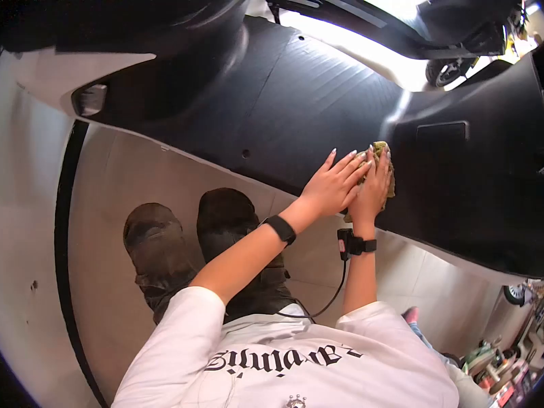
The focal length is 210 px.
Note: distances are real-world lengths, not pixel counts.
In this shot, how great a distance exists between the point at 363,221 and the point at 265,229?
193mm

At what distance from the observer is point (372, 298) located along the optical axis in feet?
1.232

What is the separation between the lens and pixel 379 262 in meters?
0.784

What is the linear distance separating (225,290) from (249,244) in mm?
88

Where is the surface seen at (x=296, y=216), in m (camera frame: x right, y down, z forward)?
(0.044, 0.022, 0.374)

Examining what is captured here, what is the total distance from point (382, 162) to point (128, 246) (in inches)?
21.84

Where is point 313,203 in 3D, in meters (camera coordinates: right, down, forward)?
(0.075, -0.001, 0.374)

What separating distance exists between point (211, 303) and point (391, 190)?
405mm

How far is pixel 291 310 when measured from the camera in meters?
0.460

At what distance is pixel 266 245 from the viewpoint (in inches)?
13.57

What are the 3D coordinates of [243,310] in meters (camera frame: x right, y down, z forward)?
(-0.063, 0.234, 0.415)

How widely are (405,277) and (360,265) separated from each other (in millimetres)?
679

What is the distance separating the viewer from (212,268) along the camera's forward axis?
1.064 feet

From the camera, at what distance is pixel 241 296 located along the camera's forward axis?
425 mm

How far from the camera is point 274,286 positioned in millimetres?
476

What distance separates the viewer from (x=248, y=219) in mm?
502

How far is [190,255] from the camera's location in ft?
1.392

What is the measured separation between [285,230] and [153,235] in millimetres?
244
